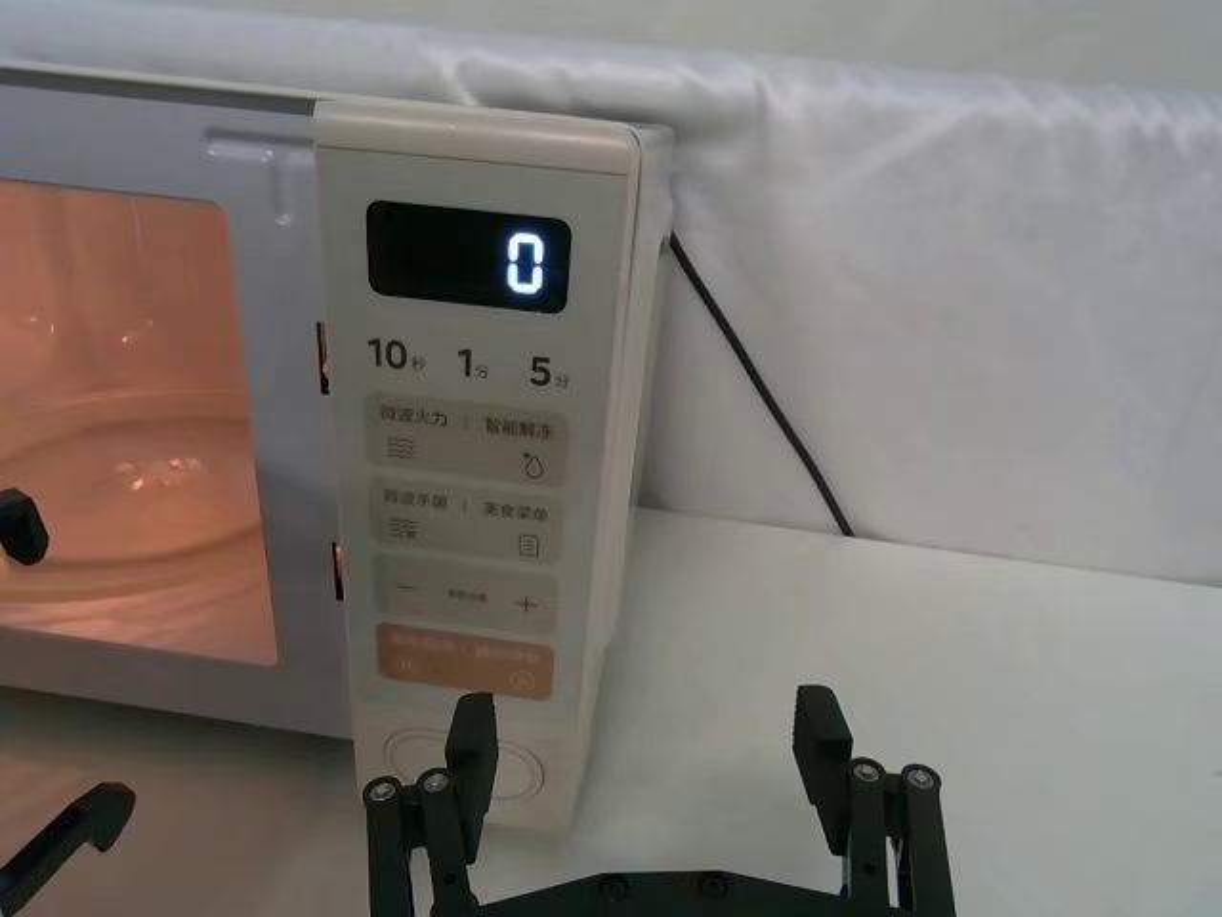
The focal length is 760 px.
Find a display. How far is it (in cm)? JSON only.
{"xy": [430, 253], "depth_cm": 19.1}
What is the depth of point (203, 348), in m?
0.521
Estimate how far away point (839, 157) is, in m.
0.425
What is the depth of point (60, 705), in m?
0.326
